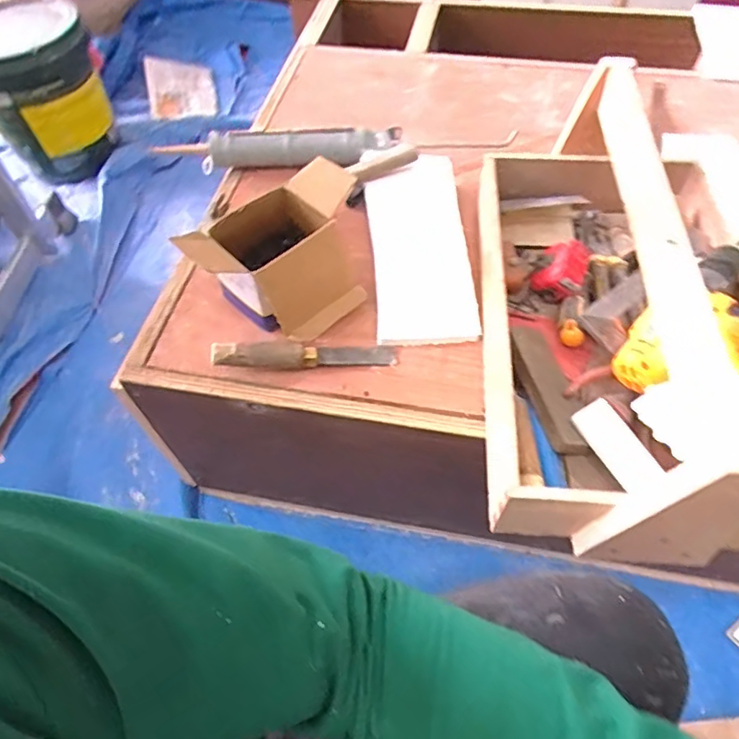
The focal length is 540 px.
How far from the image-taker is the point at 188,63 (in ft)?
5.04

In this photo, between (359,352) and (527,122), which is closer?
(359,352)

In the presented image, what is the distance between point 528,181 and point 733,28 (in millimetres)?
715

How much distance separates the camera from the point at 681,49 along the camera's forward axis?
1.08 metres

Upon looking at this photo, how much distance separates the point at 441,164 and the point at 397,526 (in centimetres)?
54.8

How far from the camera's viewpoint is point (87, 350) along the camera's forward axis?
1.06 m

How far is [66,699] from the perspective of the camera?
0.19 m

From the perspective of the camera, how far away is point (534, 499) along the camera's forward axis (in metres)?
0.45

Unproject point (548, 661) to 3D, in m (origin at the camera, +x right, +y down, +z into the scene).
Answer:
(0.101, 0.165, 0.307)

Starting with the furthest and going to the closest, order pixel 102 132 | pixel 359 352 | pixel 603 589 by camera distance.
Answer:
1. pixel 102 132
2. pixel 359 352
3. pixel 603 589

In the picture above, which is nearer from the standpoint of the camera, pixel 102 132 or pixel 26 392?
pixel 26 392

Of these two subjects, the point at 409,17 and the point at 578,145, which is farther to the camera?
the point at 409,17

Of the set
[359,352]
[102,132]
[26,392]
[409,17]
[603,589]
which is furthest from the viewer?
[102,132]

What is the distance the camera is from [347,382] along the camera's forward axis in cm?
61.6

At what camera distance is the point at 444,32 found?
110.8cm

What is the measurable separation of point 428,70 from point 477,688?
0.94m

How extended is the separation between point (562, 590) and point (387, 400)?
0.29 m

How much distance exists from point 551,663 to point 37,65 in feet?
4.40

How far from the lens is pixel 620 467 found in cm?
50.9

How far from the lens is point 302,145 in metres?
0.78

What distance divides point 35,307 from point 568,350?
0.97 m

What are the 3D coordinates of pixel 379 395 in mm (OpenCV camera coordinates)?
(11, 30, 614)

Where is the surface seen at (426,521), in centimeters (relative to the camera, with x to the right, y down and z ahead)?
(8.9, 23.7, 84.9)
